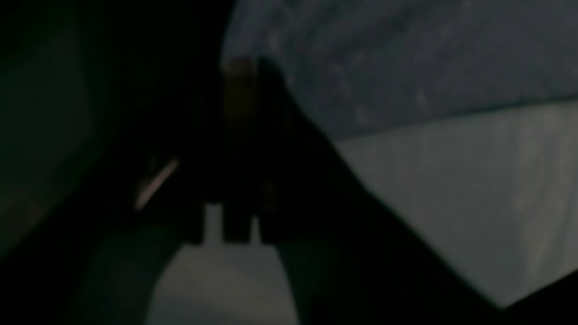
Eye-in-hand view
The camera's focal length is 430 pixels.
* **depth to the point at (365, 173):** 6.7 in
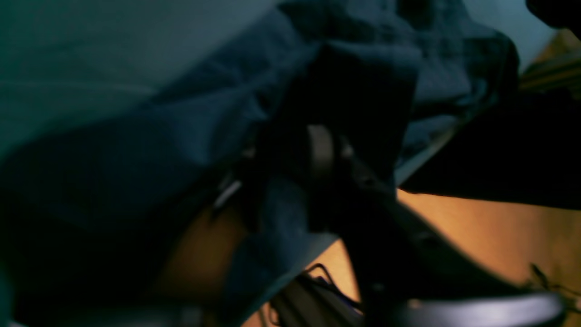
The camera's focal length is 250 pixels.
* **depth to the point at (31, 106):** 5.6 in
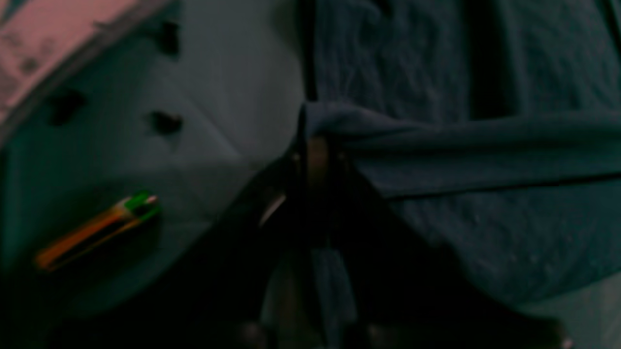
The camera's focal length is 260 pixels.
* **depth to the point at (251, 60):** 5.8 in
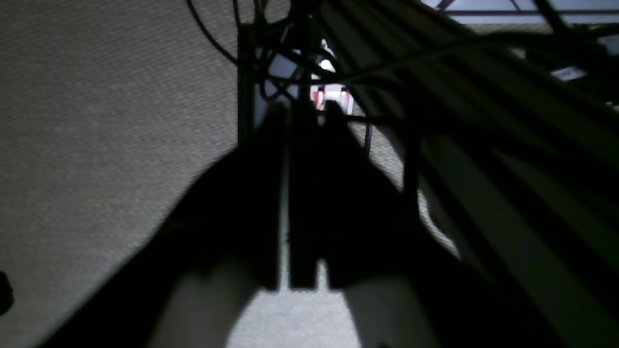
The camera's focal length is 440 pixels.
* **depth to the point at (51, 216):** 27.4 in
